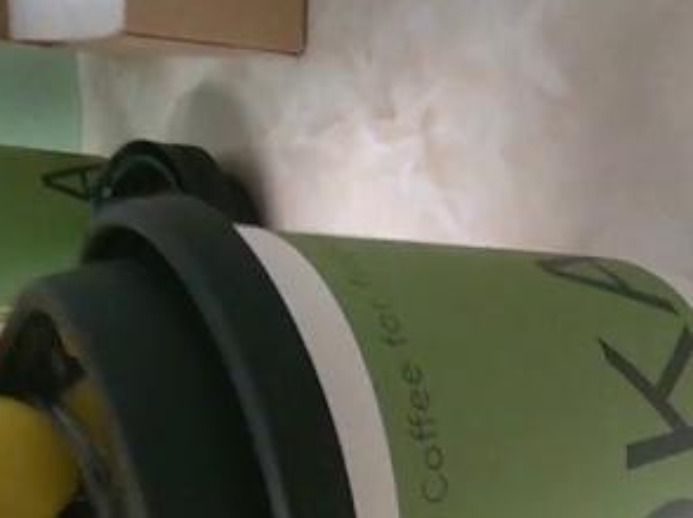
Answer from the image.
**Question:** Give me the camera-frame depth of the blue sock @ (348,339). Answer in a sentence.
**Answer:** This photo doesn't show any blue sock.

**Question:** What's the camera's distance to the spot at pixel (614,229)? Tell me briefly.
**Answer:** About 206 millimeters from the camera.

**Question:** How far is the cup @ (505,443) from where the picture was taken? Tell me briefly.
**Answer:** Maybe 125 millimeters.

